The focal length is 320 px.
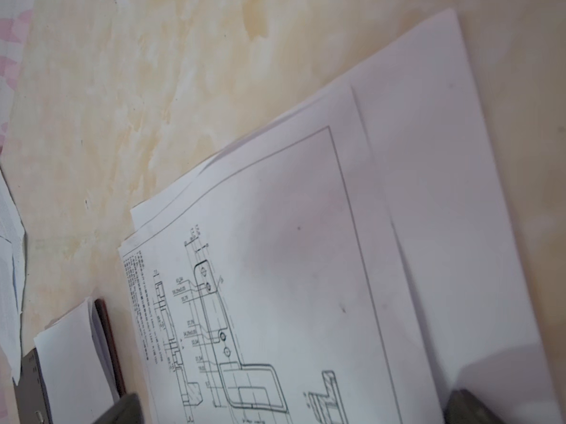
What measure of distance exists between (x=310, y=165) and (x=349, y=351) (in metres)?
0.068

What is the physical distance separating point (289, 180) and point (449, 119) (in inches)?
2.45

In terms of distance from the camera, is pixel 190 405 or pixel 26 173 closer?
pixel 190 405

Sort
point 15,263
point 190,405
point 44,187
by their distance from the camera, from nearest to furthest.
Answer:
point 190,405, point 44,187, point 15,263

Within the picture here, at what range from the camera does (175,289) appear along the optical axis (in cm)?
19.5

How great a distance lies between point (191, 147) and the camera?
0.175 m

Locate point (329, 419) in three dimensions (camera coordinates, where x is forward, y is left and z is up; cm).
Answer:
(12.4, -1.9, -7.8)

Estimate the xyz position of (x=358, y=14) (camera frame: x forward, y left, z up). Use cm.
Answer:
(10.9, -2.5, 6.1)

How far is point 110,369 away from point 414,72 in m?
0.293

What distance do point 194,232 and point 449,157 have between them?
132 mm

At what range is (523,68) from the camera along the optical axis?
8.0 cm

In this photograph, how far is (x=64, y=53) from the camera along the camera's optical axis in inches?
11.47

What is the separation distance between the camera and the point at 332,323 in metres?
0.121

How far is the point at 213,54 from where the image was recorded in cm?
15.9

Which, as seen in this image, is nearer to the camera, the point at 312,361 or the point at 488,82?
the point at 488,82

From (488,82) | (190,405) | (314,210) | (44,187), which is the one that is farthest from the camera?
(44,187)

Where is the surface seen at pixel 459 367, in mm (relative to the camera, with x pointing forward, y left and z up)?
(92, -53, -44)

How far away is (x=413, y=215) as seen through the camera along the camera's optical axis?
99mm

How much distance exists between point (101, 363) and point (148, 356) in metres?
0.077

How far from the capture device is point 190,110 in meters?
0.174

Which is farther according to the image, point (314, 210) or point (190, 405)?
point (190, 405)

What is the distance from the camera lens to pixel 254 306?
149 millimetres

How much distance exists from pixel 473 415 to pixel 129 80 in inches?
9.49
